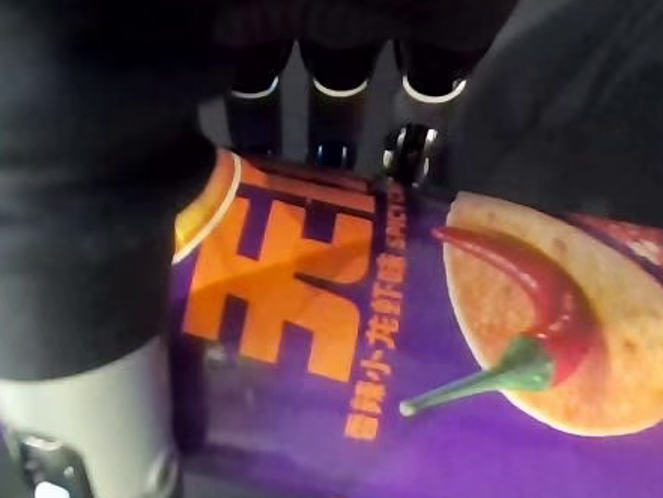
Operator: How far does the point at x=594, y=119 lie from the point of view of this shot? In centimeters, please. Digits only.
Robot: 23.1
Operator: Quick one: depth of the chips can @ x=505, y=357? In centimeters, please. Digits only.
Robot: 9.1
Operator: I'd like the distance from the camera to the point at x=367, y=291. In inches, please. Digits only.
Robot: 3.6
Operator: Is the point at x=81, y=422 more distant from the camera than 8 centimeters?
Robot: No
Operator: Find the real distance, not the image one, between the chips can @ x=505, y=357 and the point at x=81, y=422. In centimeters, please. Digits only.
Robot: 7.5
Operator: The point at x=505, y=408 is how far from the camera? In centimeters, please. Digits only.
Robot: 8.8
